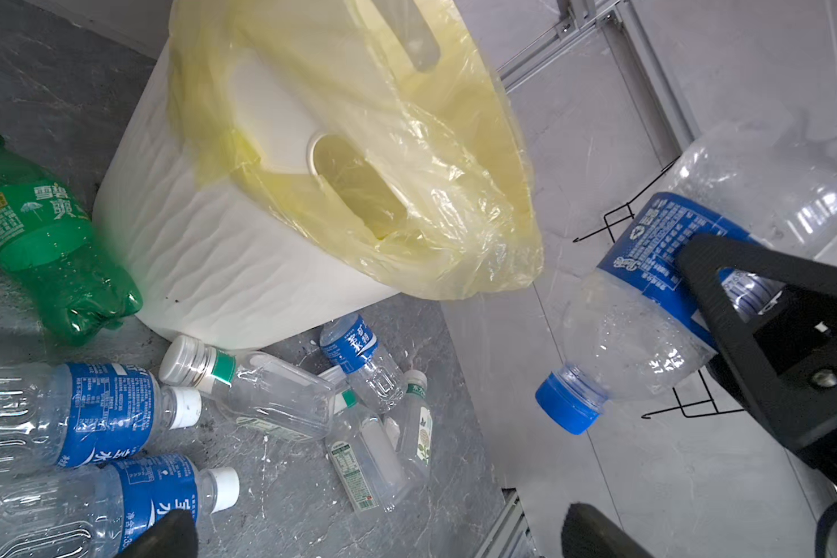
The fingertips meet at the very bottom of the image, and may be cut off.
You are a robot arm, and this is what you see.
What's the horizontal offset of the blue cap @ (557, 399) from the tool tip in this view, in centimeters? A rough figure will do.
For the blue cap @ (557, 399): 9 centimeters right.

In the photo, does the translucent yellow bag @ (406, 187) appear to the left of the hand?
No.

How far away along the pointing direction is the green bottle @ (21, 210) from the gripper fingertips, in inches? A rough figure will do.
Around 7 inches to go.

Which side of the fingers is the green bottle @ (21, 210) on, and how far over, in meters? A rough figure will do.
Something like 0.23 meters left.

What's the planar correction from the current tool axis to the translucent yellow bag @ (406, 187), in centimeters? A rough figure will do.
It's 1 centimeter right and 6 centimeters up in the gripper's frame.

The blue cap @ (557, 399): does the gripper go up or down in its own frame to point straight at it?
In the end effector's frame, the vertical direction toward the blue cap @ (557, 399) is down.

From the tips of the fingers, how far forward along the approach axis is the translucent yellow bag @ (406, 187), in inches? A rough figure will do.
About 4 inches.

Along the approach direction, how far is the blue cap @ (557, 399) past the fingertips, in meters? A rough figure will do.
The blue cap @ (557, 399): 0.10 meters.

